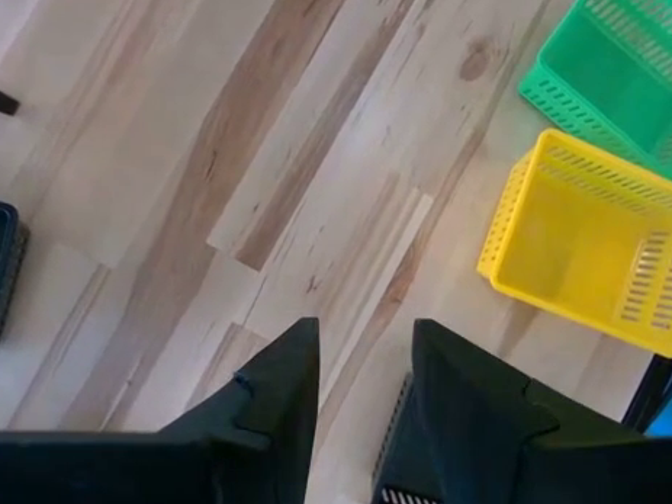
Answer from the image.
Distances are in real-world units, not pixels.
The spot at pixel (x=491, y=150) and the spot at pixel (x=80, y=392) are 35.3 centimeters apart.
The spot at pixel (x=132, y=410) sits 32.9 centimeters from the camera.
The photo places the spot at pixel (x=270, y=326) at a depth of 34.5 centimeters.
